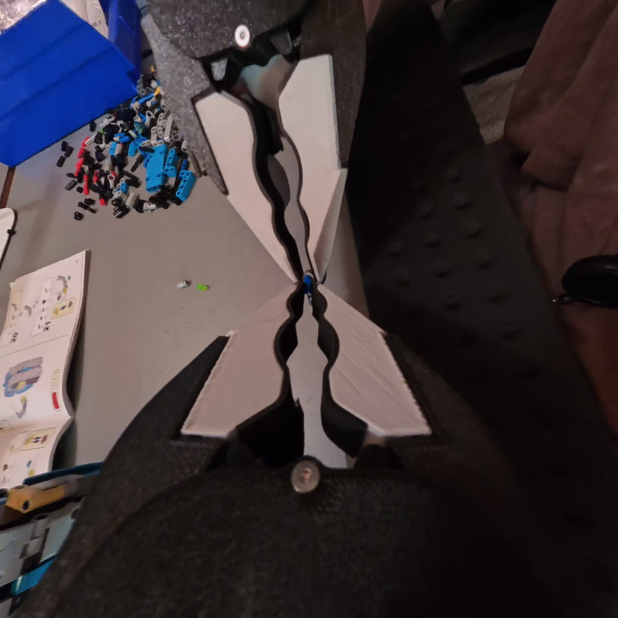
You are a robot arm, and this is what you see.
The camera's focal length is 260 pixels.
Query: I need the actual distance from the point at column 343, row 203 to the point at column 309, row 470, not the on-screen one. [centimeters]
Result: 20.8
Query: Where along the depth axis is the point at column 349, row 134, counting from the camera, in centimeters?
Result: 11.2
Query: Need depth of the point at column 556, row 327 from the camera. [centimeters]
Result: 13.9
Query: Find the distance between the point at column 164, row 248 and the camera. [centimeters]
Result: 27.1
Query: Say how much deeper the point at column 381, row 87 sits than the point at column 309, row 470. [centimeters]
Result: 15.9
Query: Does the point at column 515, row 378 lie farther from the camera than the point at column 343, row 203? Reply YES or NO.
Result: NO
